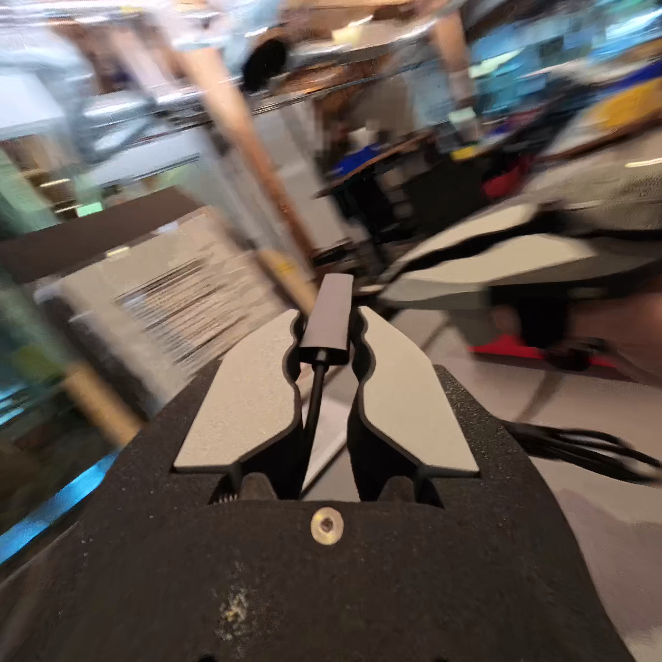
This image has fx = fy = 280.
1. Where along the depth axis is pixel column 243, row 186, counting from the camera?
Roughly 4.28 m from the viewpoint.
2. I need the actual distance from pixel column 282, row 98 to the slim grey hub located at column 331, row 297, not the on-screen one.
It's about 5.91 m.
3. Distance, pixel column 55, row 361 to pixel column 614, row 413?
About 6.47 m, straight-line.
